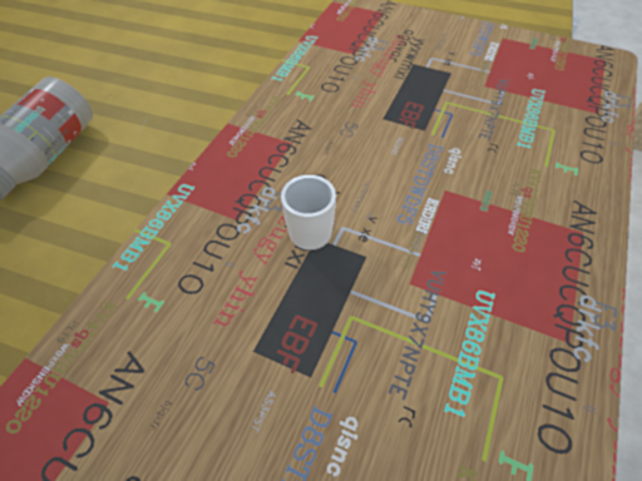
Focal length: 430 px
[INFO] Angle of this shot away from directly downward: 35 deg
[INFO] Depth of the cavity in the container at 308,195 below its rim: 3.4 cm
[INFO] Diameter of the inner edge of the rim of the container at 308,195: 2.8 cm
